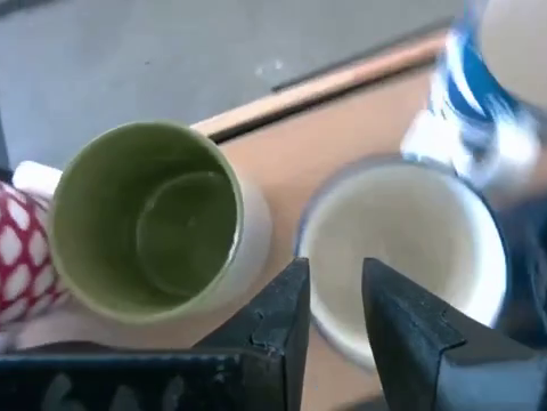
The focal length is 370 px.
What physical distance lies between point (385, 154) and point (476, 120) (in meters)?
0.086

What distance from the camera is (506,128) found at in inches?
6.32

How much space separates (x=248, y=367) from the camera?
3.8cm

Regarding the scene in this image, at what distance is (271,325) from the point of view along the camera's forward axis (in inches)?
2.60

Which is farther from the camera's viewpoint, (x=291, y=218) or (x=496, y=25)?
(x=291, y=218)

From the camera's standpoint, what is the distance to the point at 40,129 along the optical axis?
3.768 feet

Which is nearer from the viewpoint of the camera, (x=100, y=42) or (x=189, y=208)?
(x=189, y=208)

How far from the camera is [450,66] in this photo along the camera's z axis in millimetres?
181

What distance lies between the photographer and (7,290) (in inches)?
6.98

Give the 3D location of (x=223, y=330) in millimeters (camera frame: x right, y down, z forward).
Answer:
(-9, 22, 66)

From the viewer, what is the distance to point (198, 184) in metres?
0.262

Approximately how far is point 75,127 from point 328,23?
0.809 meters

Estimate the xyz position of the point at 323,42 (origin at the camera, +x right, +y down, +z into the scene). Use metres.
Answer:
(0.148, -0.481, 1.085)

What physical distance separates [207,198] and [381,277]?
190mm

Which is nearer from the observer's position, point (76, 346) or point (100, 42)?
point (76, 346)

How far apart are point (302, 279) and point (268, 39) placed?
44.70 inches

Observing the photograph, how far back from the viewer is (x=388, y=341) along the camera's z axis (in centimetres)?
8.1

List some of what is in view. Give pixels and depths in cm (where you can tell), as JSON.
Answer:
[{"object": "blue-and-white printed mug", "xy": [528, 80], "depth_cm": 15.0}, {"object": "cream mug", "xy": [402, 257]}, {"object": "olive-green-inside mug", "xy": [146, 223], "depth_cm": 25.5}]
